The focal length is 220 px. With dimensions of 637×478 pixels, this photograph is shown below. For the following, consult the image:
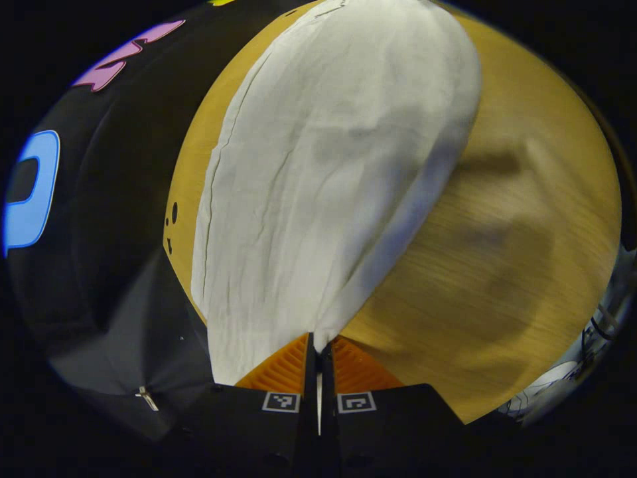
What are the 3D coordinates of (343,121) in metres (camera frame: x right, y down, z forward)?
(0.017, -0.091, 0.125)

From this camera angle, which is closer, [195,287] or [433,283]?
[433,283]

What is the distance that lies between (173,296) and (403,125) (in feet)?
2.270

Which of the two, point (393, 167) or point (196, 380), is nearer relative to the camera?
point (393, 167)

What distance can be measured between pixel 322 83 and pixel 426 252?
176 mm

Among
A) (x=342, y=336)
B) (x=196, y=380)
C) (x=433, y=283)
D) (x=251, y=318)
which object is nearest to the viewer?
(x=433, y=283)

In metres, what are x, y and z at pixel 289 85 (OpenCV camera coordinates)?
(-0.031, -0.182, 0.166)

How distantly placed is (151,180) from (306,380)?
61.0 centimetres

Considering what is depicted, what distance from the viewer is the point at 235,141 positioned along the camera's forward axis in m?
0.226

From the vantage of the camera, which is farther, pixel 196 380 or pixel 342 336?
pixel 196 380

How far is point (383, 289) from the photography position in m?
0.112

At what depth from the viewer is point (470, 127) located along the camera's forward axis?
7.4 centimetres

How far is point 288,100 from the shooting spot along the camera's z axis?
0.167m

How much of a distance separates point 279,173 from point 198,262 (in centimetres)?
22.7

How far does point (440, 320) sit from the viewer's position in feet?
0.294

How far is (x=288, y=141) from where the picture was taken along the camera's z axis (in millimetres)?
161

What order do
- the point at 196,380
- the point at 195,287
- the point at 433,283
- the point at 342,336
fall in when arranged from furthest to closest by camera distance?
1. the point at 196,380
2. the point at 195,287
3. the point at 342,336
4. the point at 433,283

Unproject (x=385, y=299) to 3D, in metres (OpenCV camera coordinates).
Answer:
(0.038, 0.039, 0.110)

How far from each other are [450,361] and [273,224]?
0.548ft

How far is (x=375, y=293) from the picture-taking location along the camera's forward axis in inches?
4.50

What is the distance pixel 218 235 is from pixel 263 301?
116mm

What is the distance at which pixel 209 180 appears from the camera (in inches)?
10.59

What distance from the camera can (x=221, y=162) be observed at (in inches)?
9.71
